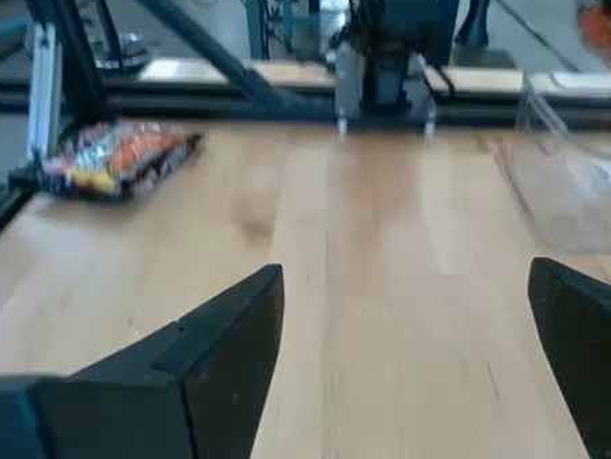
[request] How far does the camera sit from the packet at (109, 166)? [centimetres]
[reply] Approximately 39.2 cm
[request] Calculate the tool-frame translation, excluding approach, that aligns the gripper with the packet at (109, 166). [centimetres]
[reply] 23.5 cm to the left; 4.2 cm down
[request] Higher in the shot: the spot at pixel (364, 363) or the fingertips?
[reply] The fingertips
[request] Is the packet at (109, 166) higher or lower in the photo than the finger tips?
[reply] Higher
